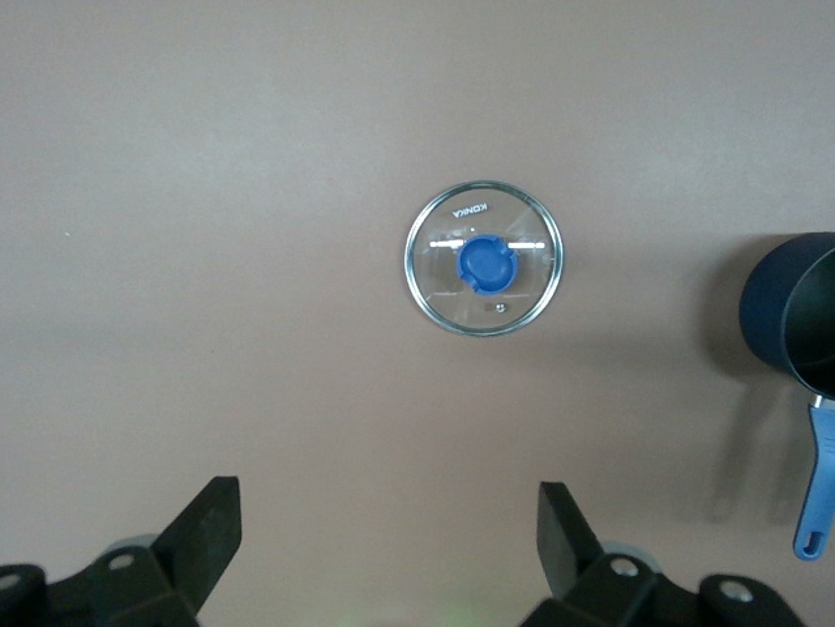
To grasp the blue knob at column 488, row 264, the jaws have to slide right.
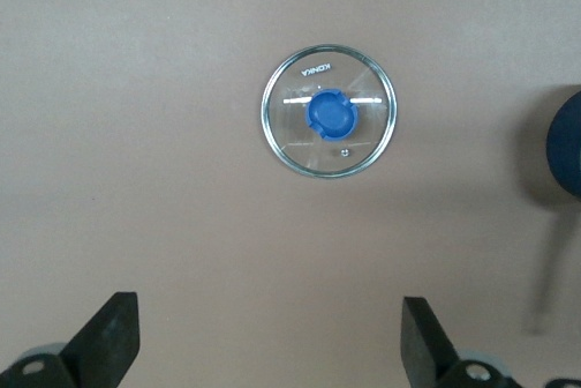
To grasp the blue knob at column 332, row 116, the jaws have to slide right.
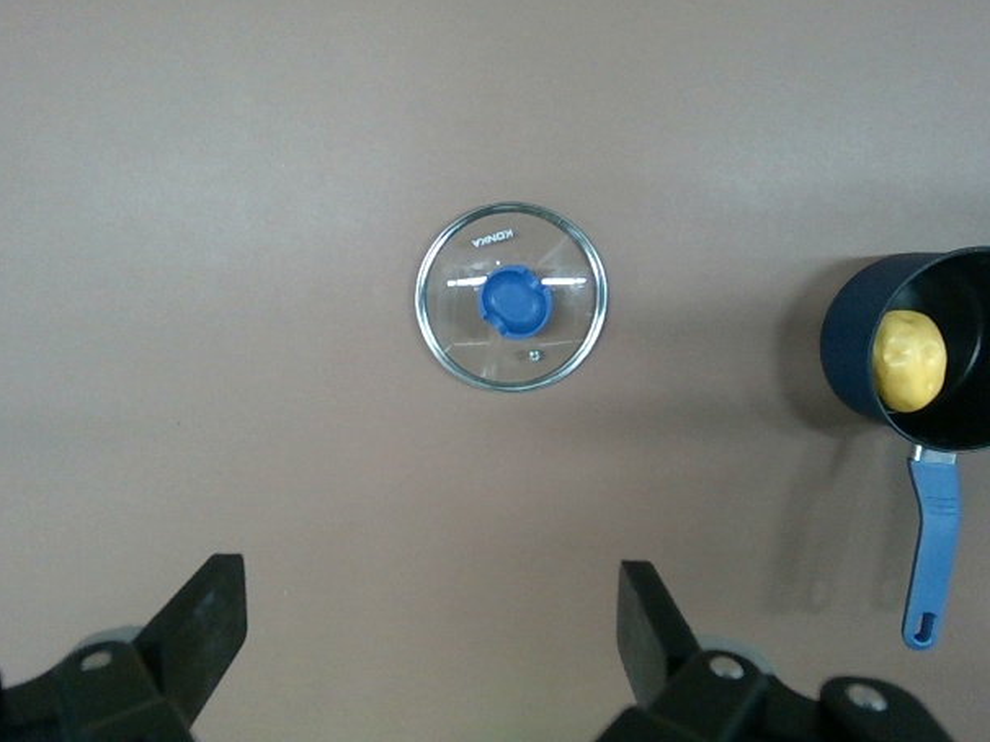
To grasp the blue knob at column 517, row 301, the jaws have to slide right.
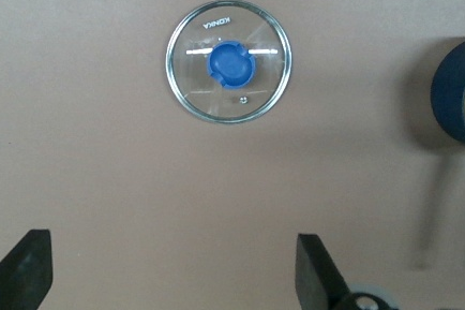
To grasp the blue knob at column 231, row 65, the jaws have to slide right.
